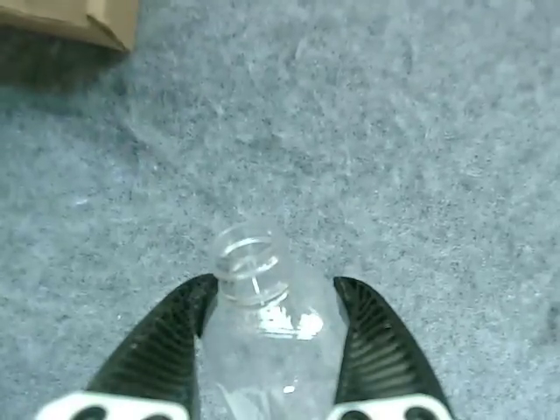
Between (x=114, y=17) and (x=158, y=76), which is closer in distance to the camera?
(x=114, y=17)

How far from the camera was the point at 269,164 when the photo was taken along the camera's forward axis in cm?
18.4

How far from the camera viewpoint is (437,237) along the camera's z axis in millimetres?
198

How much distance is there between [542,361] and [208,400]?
0.583 feet

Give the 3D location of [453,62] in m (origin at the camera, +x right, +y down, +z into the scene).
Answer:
(0.077, -0.070, 0.187)

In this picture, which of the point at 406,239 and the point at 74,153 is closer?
the point at 74,153

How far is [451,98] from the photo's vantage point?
0.620ft

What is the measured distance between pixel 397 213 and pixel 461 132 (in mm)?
49

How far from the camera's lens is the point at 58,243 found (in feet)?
0.59

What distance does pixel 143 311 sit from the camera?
18.8 cm

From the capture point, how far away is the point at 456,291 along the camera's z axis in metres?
0.20

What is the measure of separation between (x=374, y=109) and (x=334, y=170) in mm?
34

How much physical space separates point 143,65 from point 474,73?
0.15 metres

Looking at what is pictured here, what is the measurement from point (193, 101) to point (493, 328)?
0.619 ft

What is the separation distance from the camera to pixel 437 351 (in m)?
0.21

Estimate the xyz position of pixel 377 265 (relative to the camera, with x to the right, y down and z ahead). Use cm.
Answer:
(4.4, 2.7, 19.6)

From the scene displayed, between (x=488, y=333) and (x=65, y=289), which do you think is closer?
(x=65, y=289)

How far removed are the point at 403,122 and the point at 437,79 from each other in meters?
0.03

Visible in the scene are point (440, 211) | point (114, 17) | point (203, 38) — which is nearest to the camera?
point (114, 17)

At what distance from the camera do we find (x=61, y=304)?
7.24 inches

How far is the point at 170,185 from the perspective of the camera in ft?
0.59

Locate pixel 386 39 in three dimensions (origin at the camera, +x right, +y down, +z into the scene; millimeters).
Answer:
(44, -79, 182)

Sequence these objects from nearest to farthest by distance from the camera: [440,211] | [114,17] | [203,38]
[114,17], [203,38], [440,211]
